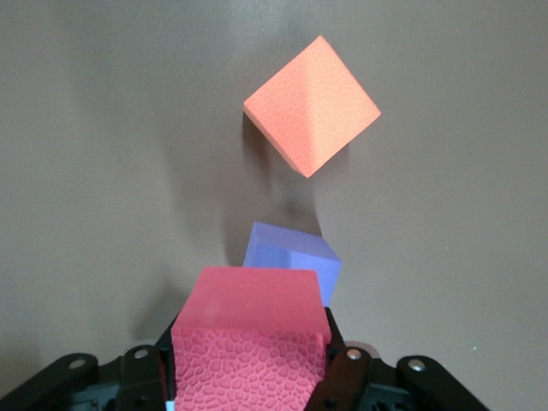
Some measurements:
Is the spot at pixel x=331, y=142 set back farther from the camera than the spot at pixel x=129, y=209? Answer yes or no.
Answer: No
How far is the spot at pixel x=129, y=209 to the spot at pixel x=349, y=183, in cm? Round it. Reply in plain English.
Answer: The distance of the spot at pixel x=129, y=209 from the spot at pixel x=349, y=183 is about 18 cm.
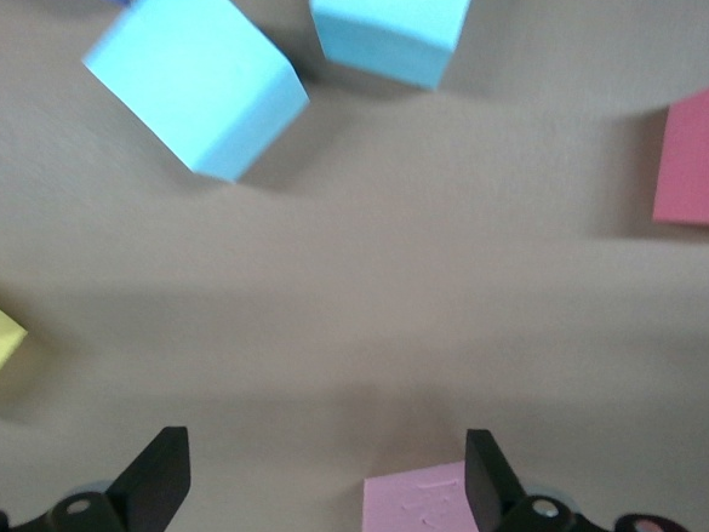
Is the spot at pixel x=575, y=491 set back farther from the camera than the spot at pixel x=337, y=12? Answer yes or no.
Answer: Yes
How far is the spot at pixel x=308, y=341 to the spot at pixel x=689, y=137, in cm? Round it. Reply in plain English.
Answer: The distance of the spot at pixel x=308, y=341 from the spot at pixel x=689, y=137 is about 21 cm.
